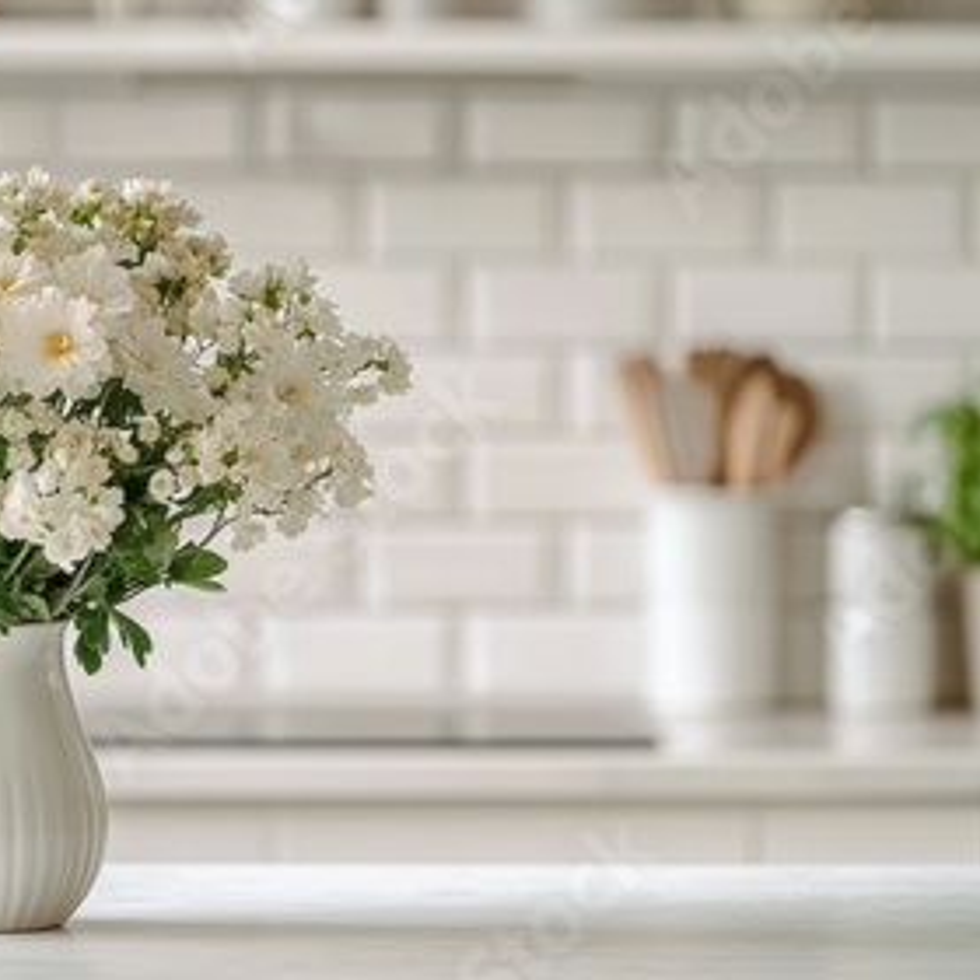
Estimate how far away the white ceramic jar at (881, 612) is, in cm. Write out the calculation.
Opposite edges: (874, 508), (873, 718)
Actual span: about 25.1 cm
Apparent span = sqrt((874 - 873)^2 + (718 - 508)^2) = 210 px
Focal length: about 2900 px
Depth = focal length * actual span / apparent span = 2900 * 25.1 / 210 = 346.6 cm
